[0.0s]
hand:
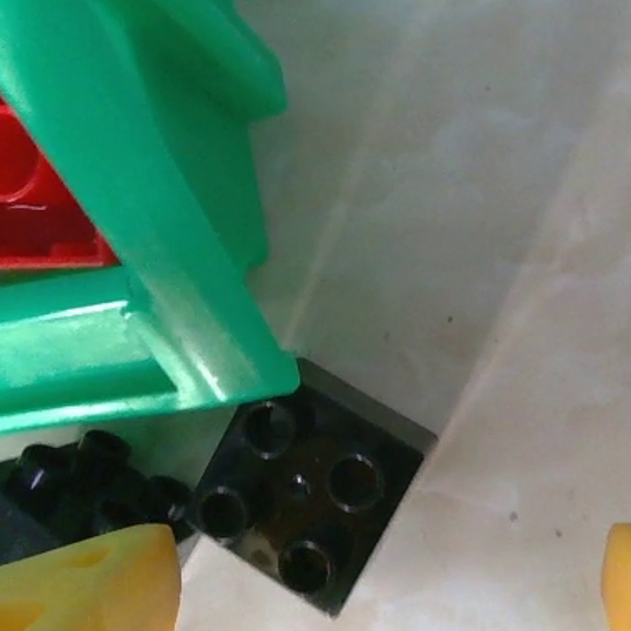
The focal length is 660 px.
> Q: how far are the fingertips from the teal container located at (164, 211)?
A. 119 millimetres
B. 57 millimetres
B. 57 millimetres
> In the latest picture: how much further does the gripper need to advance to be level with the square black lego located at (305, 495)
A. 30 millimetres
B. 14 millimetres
B. 14 millimetres
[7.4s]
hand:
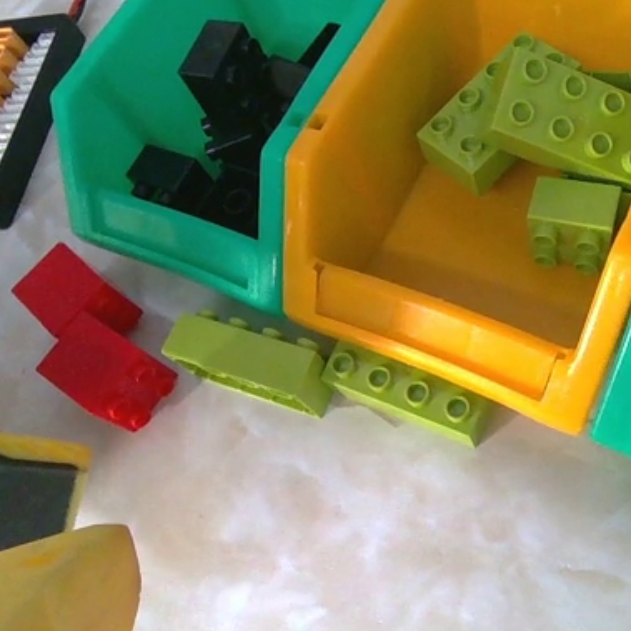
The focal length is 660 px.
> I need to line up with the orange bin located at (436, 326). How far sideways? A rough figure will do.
17 millimetres to the right.
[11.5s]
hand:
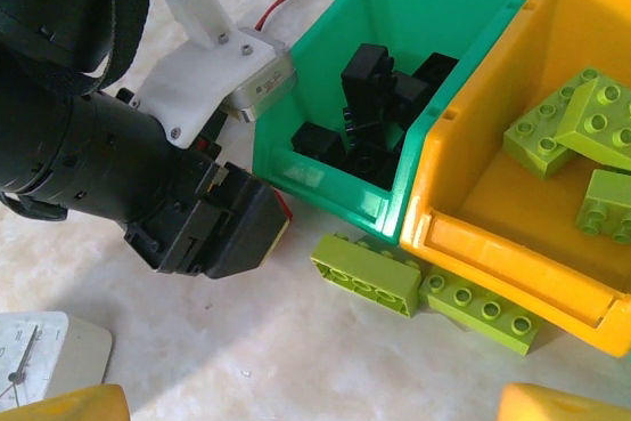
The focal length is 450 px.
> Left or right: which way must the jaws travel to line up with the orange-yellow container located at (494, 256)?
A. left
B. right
B. right
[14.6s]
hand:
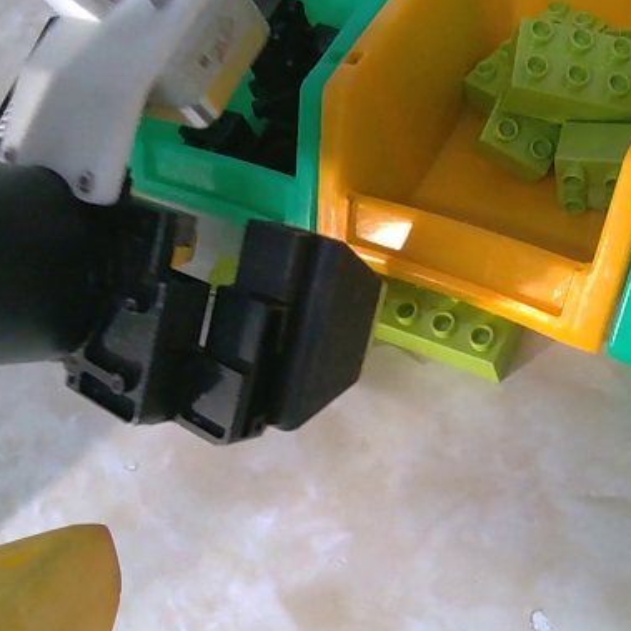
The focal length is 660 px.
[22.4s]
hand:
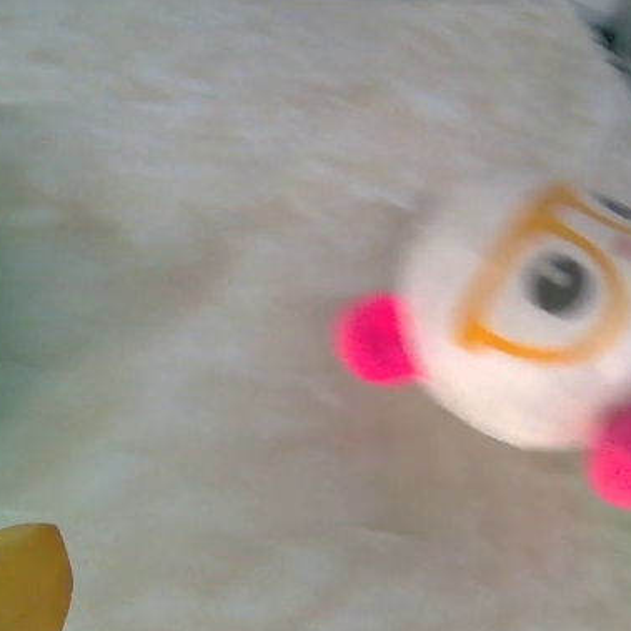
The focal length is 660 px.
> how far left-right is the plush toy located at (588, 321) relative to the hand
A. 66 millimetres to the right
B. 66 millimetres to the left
A. 66 millimetres to the right
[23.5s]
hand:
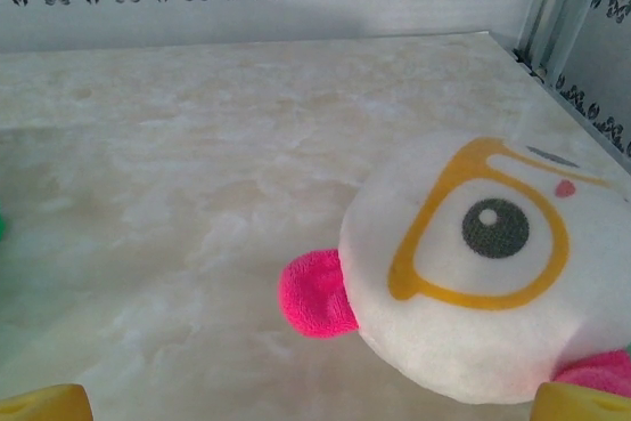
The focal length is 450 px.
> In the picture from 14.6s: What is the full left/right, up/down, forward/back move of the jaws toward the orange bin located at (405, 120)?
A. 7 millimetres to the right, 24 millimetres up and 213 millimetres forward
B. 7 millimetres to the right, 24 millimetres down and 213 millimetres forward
A. 7 millimetres to the right, 24 millimetres up and 213 millimetres forward
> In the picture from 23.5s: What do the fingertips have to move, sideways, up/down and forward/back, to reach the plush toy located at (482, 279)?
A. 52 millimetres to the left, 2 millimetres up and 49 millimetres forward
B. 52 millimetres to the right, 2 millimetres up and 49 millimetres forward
B. 52 millimetres to the right, 2 millimetres up and 49 millimetres forward
